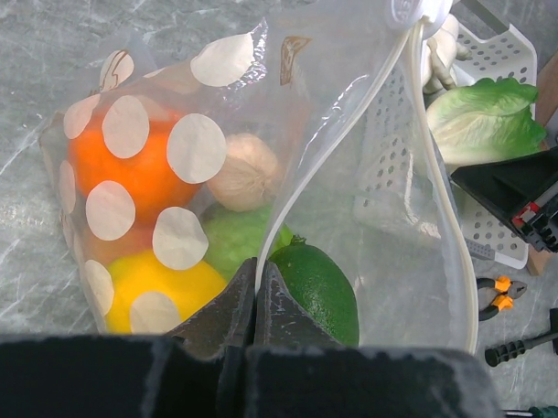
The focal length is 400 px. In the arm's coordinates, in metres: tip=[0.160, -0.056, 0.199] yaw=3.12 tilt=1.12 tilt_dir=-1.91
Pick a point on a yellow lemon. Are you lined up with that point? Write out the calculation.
Yellow lemon: pixel (162, 293)
Going straight down, the gripper lands at: (197, 270)
Gap right in the picture ≈ -0.016 m
Gap up in the picture ≈ -0.012 m
Picture right, in the arm's axes = (cos(yaw), sin(yaw)) = (cos(3.12), sin(3.12)) = (-1.000, 0.022)
Picture up, in the arm's axes = (-sin(yaw), cos(yaw)) = (-0.022, -1.000)
Move = gap right × picture right + gap up × picture up = -0.016 × (-1.000, 0.022) + (-0.012) × (-0.022, -1.000) = (0.016, 0.012) m
Target = tip + move = (0.160, -0.056) + (0.016, 0.012) = (0.176, -0.044) m
Length of the move = √(0.016² + 0.012²) = 0.02000 m
Lined up (within 0.02 m)? 0.02000 ≥ 0.02, so no
